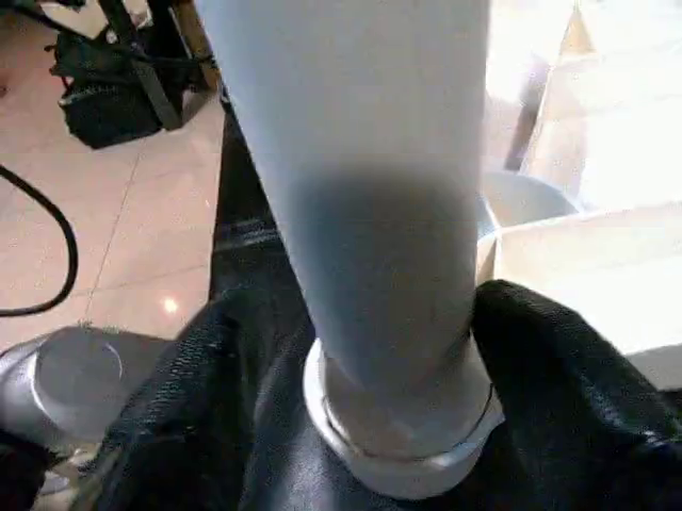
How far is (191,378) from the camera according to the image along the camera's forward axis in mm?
65

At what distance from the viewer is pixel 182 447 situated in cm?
5.8
